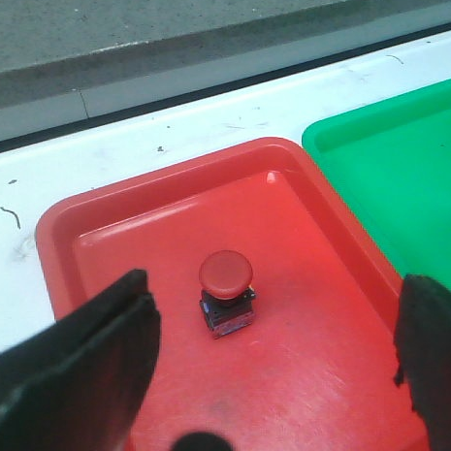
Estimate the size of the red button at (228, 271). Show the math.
Actual size: about 3.7 cm
Edges: (208, 292), (244, 256)
Apparent size = sqrt((244 - 208)^2 + (292 - 256)^2) = 51 px
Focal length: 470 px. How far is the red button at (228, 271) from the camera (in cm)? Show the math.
Distance = focal length * actual size / apparent size = 470 * 3.7 / 51 = 34.1 cm
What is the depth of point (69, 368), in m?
0.071
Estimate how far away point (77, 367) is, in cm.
7.3
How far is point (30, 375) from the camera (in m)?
0.066
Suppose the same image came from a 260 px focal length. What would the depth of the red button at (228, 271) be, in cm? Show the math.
Distance = focal length * actual size / apparent size = 260 * 3.7 / 51 = 18.9 cm
